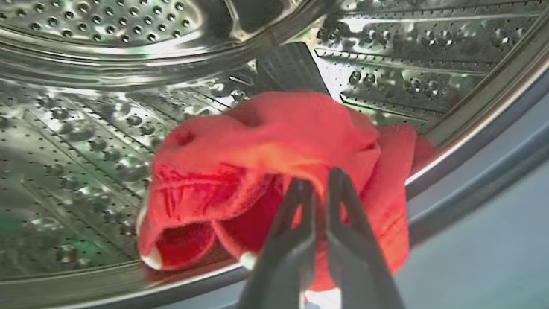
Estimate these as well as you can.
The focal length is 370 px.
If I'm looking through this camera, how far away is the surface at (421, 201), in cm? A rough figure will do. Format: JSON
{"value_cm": 19}
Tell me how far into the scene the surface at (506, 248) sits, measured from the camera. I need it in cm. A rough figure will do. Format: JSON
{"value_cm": 16}
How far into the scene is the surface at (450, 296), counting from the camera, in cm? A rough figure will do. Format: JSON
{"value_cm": 17}
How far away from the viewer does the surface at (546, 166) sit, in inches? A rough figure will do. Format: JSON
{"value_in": 6}
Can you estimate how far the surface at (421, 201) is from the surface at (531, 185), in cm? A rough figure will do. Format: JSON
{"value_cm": 6}
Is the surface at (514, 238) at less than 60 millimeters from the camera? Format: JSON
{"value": false}
